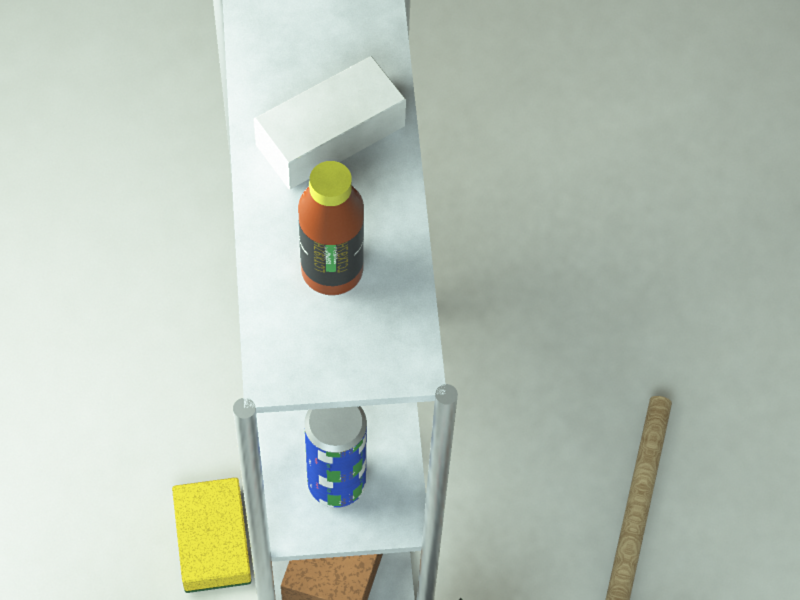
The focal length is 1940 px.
(1) Work out how much farther the sponge at (211, 535) lies from the camera than the can at (336, 454) does.
[a] 0.41 m [b] 0.59 m
Solution: [a] 0.41 m
(2) What is the true 3D distance from the box at (330, 121) to the bottle at (331, 230)?
[a] 0.14 m [b] 0.07 m
Solution: [a] 0.14 m
(3) Give the depth of pixel (261, 231) relative to the camera.
[a] 0.90 m [b] 1.51 m
Solution: [b] 1.51 m
(4) How far do you reckon pixel (199, 524) is from pixel (305, 4)?
[a] 0.66 m [b] 0.18 m [c] 0.34 m [d] 1.29 m
Solution: [a] 0.66 m
